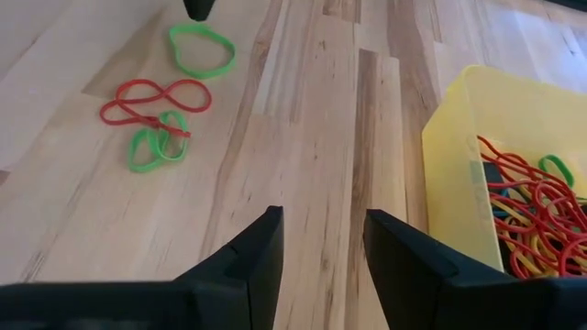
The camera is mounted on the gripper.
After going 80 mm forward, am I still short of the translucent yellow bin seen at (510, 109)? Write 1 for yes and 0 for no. 1
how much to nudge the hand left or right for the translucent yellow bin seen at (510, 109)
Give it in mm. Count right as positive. 167
